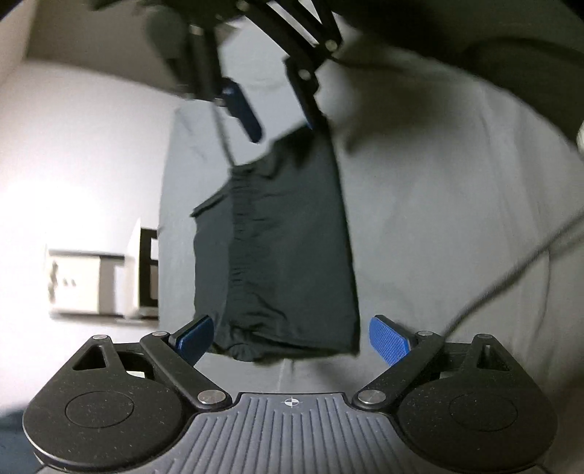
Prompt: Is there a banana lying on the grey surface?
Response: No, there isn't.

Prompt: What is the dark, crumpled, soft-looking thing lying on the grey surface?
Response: A piece of dark cloth

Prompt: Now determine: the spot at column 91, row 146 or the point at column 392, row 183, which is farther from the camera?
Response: the spot at column 91, row 146

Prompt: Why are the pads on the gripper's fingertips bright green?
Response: The pads on the gripper's fingertips are blue, not green.

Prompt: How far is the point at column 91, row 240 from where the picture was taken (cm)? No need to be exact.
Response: around 127 cm

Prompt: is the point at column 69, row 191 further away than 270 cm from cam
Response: no

